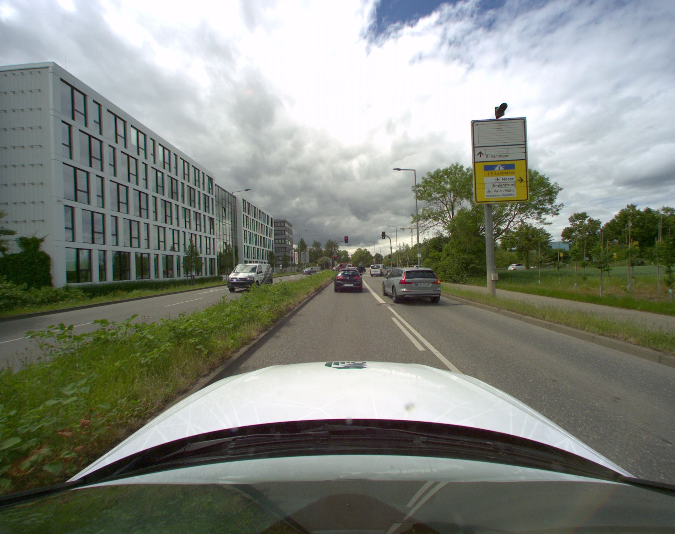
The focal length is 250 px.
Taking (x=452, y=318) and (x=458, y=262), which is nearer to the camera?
(x=452, y=318)

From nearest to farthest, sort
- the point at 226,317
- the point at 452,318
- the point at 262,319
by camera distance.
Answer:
1. the point at 226,317
2. the point at 262,319
3. the point at 452,318

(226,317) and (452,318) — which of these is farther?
(452,318)

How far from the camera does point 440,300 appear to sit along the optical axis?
10.1m

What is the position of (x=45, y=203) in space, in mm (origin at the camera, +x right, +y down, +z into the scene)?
(-24194, -4979, 20573)

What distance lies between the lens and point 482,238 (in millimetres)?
29262

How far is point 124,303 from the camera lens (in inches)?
499

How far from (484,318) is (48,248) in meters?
31.1

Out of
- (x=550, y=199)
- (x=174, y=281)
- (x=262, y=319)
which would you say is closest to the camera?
(x=262, y=319)

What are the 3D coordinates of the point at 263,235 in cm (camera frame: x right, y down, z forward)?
(-2236, -847, 7130)

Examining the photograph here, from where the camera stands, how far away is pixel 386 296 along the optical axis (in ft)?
41.8

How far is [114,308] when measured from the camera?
10.6 meters

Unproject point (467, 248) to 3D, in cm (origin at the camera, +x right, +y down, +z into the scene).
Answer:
(1426, -193, 2877)

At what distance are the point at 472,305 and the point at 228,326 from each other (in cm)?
842

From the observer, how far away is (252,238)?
63503 millimetres

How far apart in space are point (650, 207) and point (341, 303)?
208 ft

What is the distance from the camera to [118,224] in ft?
85.2

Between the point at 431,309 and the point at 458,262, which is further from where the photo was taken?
the point at 458,262

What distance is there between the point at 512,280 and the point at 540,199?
817 centimetres

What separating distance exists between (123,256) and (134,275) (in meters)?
6.11

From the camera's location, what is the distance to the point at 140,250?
93.9 ft

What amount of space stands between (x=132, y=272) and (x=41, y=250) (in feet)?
24.0

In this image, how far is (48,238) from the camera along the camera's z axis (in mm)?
20512
